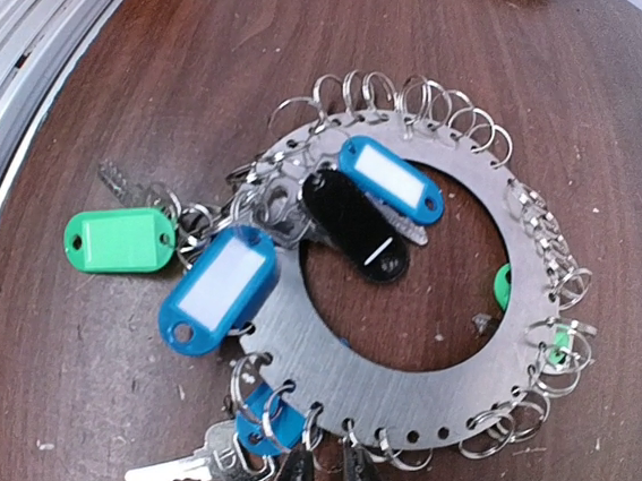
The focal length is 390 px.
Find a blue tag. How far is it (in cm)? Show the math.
Position in the image: (231, 280)
Opposite edges: (175, 348), (268, 236)
Span in pixels = √((268 − 175)² + (348 − 236)²) = 146 px
True span ≈ 4.7 cm
Depth = focal length × true span ÷ span in pixels = 390 × 4.7 ÷ 146 = 12.6 cm
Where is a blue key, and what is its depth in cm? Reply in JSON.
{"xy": [289, 421], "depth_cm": 11.5}
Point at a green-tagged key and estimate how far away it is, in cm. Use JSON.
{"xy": [133, 239], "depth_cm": 12.3}
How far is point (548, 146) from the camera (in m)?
0.179
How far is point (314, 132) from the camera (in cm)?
15.1
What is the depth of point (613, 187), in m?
0.180
